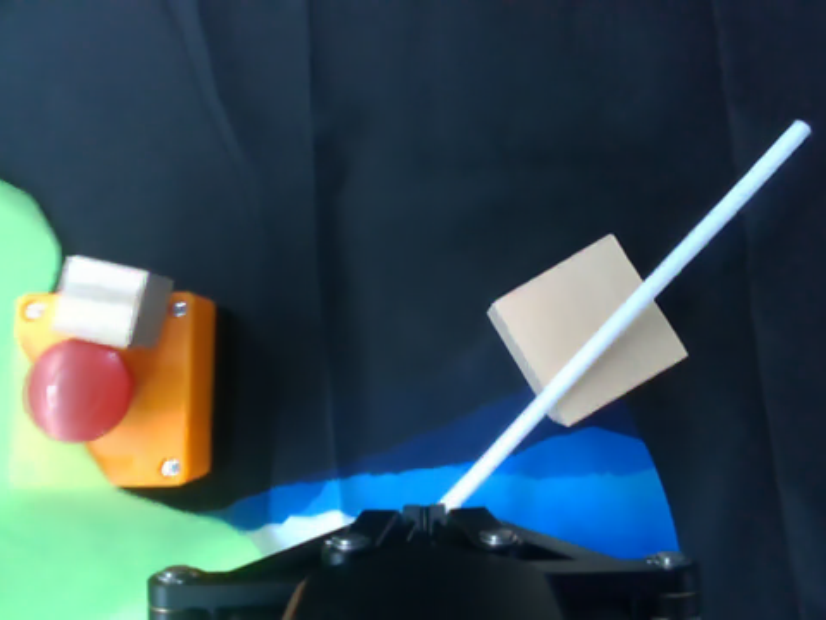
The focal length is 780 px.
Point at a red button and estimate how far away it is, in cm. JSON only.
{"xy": [80, 386], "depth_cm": 29.3}
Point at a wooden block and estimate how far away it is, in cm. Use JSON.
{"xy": [554, 310], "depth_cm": 32.4}
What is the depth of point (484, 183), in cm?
38.8
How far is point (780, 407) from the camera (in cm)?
37.5
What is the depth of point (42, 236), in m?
0.384
